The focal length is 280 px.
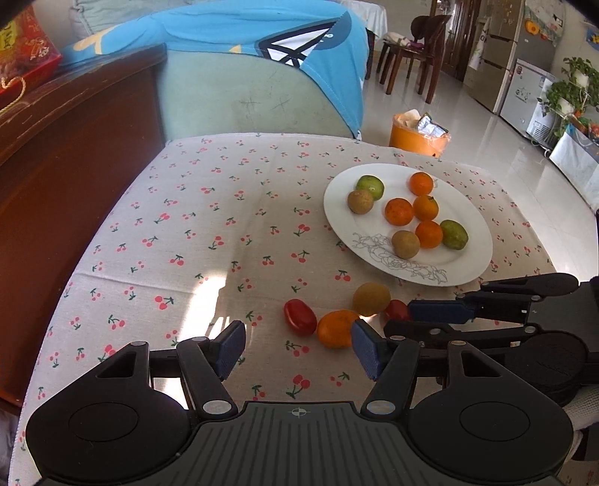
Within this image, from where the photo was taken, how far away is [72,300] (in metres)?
0.197

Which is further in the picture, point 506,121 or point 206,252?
point 506,121

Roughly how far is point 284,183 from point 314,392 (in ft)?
0.809

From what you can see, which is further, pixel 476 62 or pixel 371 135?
pixel 476 62

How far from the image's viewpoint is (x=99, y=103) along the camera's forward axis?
0.219 m

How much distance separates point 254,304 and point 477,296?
0.175 m

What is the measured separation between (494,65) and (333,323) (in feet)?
11.262

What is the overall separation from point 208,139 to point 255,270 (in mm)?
278

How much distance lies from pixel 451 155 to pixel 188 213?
138.8 centimetres

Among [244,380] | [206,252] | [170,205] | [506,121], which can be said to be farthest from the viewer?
[506,121]

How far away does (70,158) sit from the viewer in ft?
0.659

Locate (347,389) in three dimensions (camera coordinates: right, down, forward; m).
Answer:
(0.034, 0.094, 0.183)

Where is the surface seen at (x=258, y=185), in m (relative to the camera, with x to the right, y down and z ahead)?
(-0.052, -0.089, 0.331)

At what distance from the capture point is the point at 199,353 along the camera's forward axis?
9.0cm

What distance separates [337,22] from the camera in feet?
0.899

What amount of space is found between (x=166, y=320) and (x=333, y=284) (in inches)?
5.74

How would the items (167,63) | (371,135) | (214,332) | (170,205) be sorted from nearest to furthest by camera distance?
1. (214,332)
2. (170,205)
3. (167,63)
4. (371,135)

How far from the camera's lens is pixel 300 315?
20.4 centimetres

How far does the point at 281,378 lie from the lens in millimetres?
186

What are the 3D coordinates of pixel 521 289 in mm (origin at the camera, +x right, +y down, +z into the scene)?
(165, 23, 161)

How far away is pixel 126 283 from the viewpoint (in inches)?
8.64

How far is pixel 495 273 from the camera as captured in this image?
263mm
